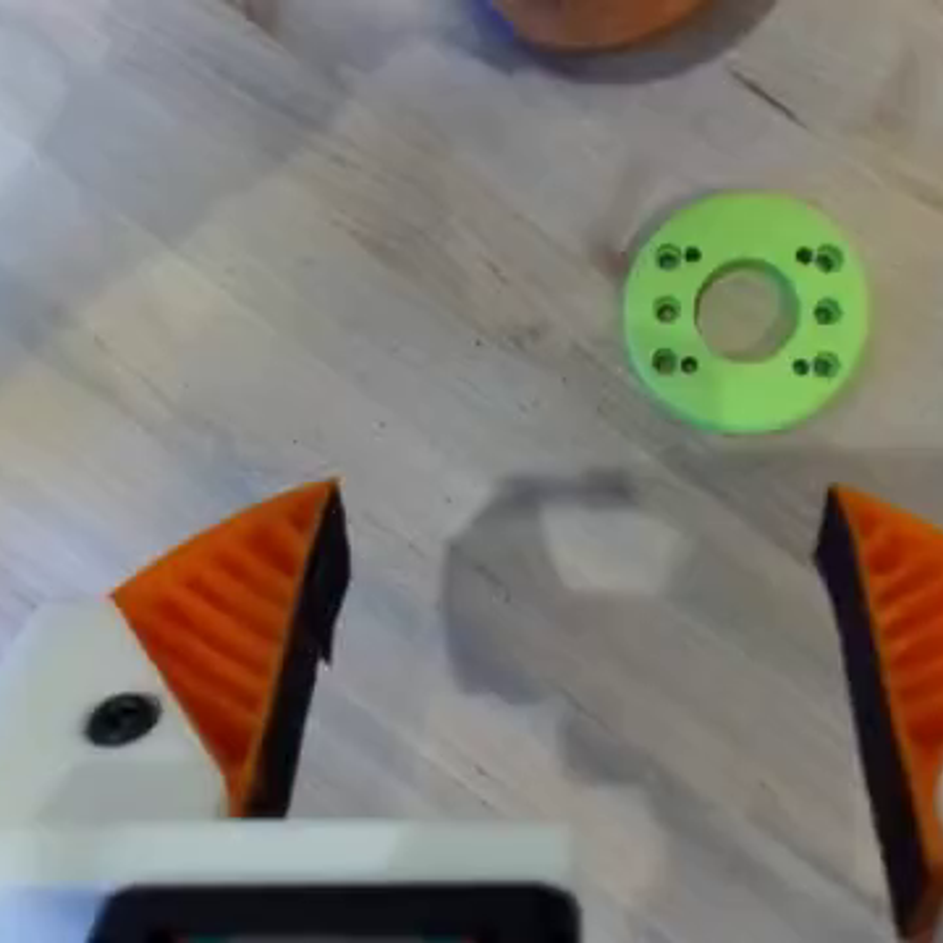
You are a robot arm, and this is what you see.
The breadth of the lime-green disc at pixel (768,234) is about 3.5 inches.
